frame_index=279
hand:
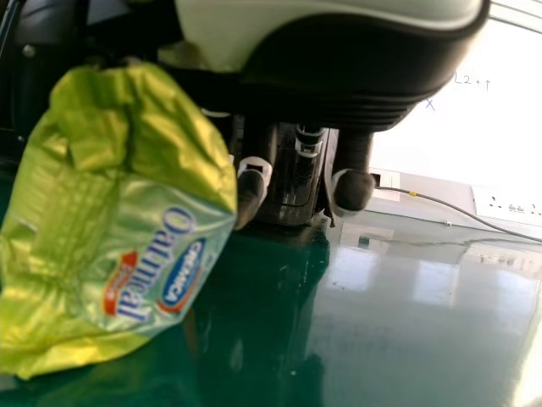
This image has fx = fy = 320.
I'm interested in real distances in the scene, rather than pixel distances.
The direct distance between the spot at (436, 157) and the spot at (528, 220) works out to 0.284 m.
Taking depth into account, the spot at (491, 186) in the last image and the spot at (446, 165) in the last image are 0.135 m apart.
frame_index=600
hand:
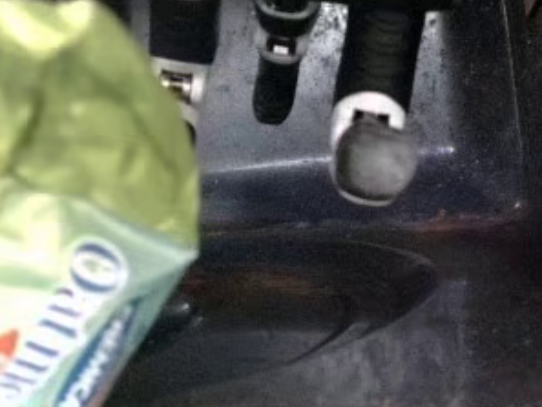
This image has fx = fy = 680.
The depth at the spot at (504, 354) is 0.098 m.
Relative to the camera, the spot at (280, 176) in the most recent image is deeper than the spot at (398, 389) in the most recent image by 0.210 m.
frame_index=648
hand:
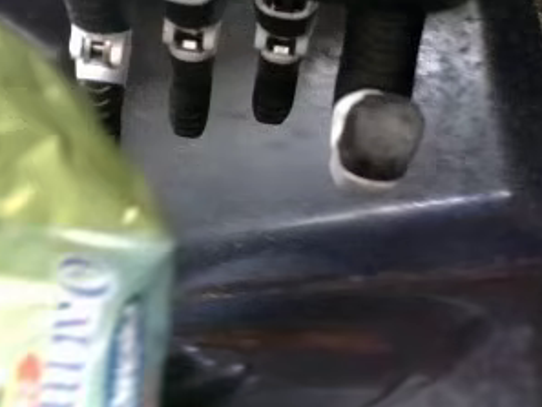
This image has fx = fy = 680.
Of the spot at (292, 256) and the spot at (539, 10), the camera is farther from the spot at (292, 256).
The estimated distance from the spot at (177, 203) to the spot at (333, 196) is 0.078 m.
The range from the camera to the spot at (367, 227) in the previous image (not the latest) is 0.266 m.
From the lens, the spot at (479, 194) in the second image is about 0.262 m away.
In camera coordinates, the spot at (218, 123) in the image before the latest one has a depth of 0.306 m.
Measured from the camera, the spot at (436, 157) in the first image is 0.755 m away.
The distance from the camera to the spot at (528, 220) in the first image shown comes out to 0.646 m.
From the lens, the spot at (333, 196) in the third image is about 0.298 m away.
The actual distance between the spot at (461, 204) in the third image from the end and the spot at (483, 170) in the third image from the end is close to 0.122 m.
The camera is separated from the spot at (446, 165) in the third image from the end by 0.755 m.
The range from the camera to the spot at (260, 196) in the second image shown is 0.298 m.
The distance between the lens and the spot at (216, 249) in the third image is 0.318 m.
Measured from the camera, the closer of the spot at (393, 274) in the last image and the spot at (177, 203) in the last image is the spot at (393, 274) in the last image.
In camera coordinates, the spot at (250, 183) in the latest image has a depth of 0.309 m.
